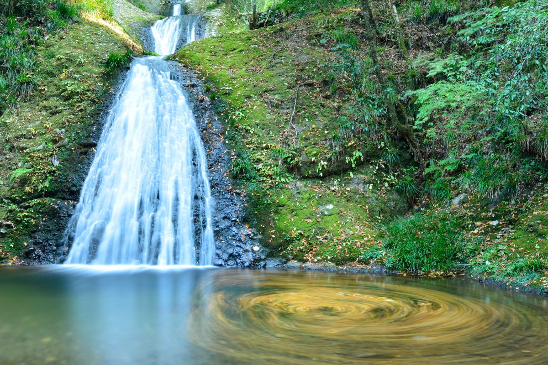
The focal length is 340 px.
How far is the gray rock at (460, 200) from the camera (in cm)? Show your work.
Edge pixels: (452, 201), (468, 197)
True size ≈ 38.2 cm
Size in pixels = √((468 - 452)² + (201 - 197)²) = 16 px
Depth = focal length · true size / size in pixels = 340 · 38.2 / 16 = 811.8 cm
